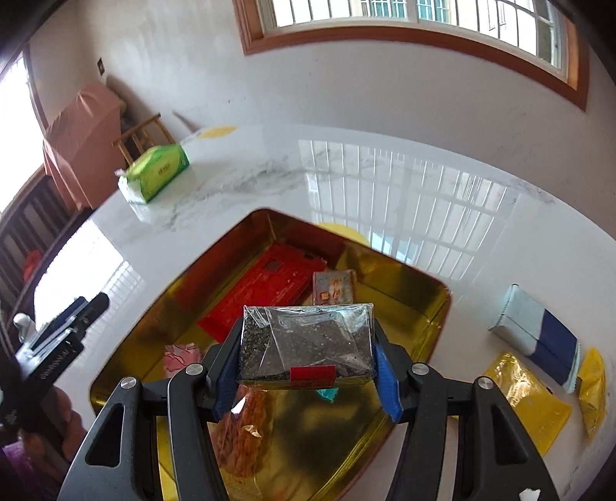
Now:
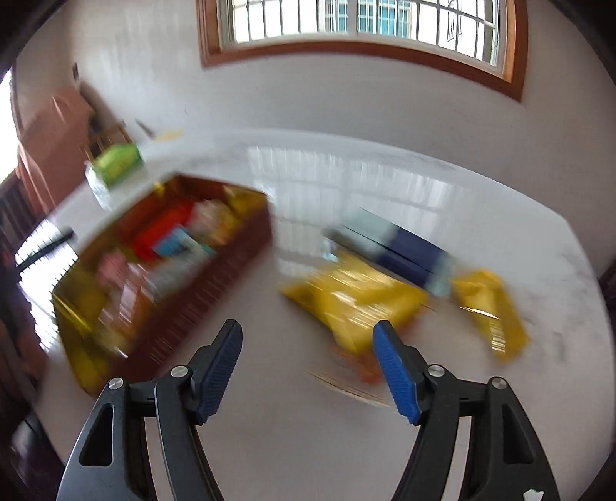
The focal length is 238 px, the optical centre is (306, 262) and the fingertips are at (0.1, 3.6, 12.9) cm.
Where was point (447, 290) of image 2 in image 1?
[574, 384]
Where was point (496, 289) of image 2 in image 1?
[603, 377]
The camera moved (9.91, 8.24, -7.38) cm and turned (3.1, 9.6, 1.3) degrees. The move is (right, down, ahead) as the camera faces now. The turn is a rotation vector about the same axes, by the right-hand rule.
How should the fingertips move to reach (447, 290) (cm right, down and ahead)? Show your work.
In image 1: (574, 384)
Lens distortion: too large to triangulate
Depth ≈ 17.8 cm
Right of the camera ≈ 12.1 cm
Down from the camera ≈ 2.4 cm
Offset = (right, down, depth) − fingertips = (12.1, 2.4, 17.8) − (0.1, 3.6, 12.9) = (12.0, -1.2, 4.9) cm
Would closing now pinch that exact spot? no
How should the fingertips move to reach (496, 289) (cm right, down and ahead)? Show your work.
In image 1: (603, 377)
Lens distortion: too large to triangulate
Depth ≈ 16.9 cm
Right of the camera ≈ 17.9 cm
Down from the camera ≈ 2.6 cm
Offset = (right, down, depth) − fingertips = (17.9, 2.6, 16.9) − (0.1, 3.6, 12.9) = (17.8, -1.0, 4.0) cm
Would closing now pinch that exact spot? no
